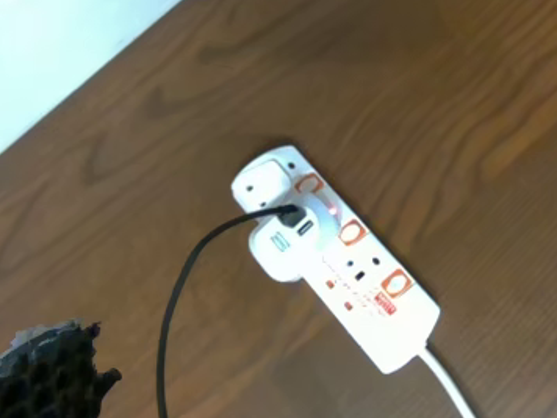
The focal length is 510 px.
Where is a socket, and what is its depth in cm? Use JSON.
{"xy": [329, 251], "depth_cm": 41.5}
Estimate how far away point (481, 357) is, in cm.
39.7
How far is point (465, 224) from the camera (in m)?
0.429
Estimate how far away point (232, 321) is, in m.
0.438
